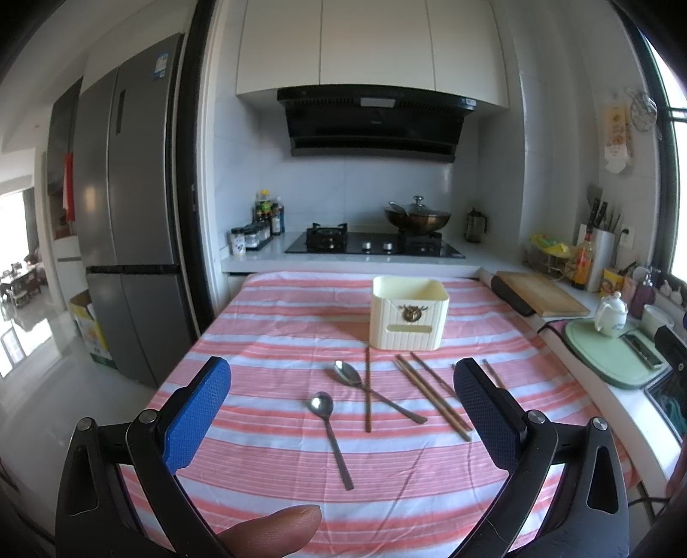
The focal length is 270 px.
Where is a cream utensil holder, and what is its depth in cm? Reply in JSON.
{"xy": [408, 308], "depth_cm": 51.9}
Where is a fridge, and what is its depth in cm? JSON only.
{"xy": [127, 225], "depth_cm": 88.7}
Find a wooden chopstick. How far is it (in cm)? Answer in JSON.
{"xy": [368, 374], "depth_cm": 48.9}
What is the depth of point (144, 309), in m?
1.03
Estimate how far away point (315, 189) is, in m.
1.42
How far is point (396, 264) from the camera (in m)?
0.95
